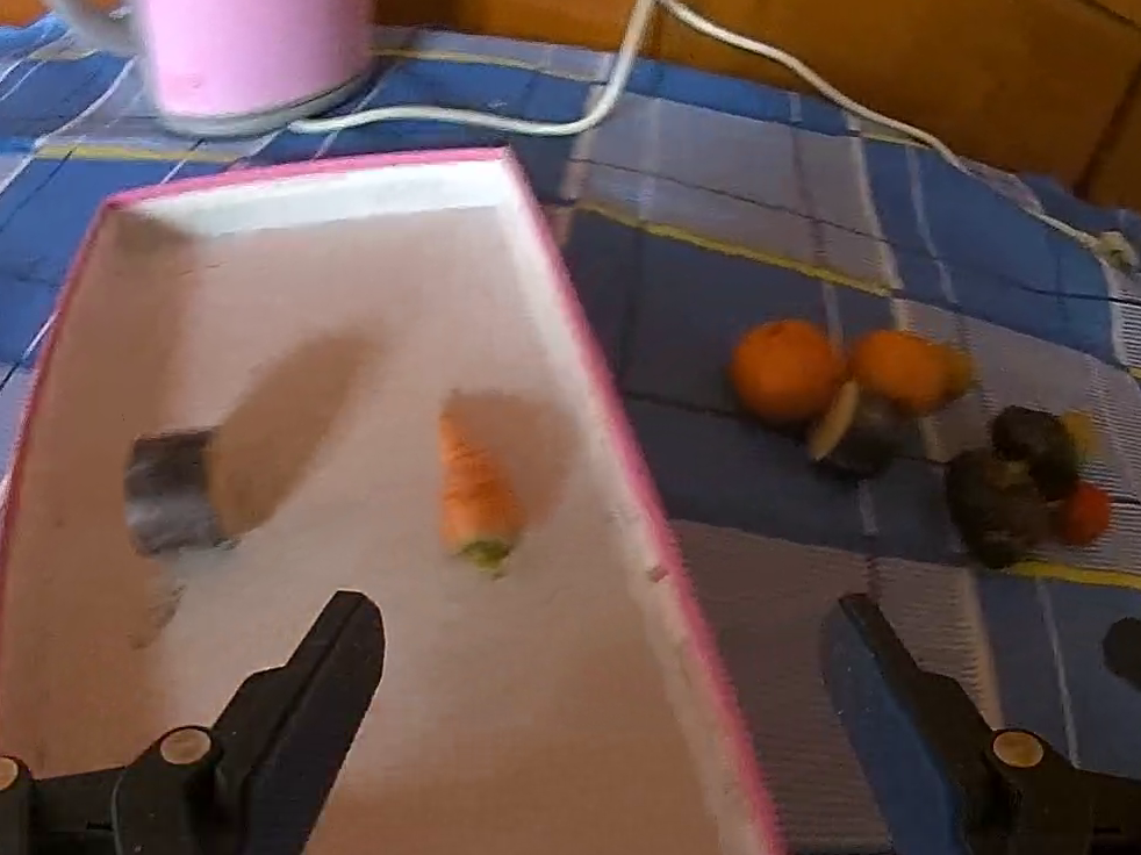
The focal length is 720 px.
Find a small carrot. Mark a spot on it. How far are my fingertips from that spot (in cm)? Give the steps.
Where the fingertips would meet: at (599, 593), depth: about 13.1 cm
Small carrot: at (480, 512), depth: about 19.3 cm
Forward = object depth - fingertip depth = 19.3 - 13.1 = 6.2 cm
Right of the fingertips: about -3.3 cm
Down from the fingertips: about -0.6 cm
Distance = sqrt(forward^2 + right^2 + down^2) = sqrt(6.2^2 + (-3.3)^2 + (-0.6)^2) = 7.0 cm
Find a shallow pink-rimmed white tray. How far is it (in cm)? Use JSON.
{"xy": [551, 800], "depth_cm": 16.1}
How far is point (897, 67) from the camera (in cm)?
46.6
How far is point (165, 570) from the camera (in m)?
0.181
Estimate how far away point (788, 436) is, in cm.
26.5
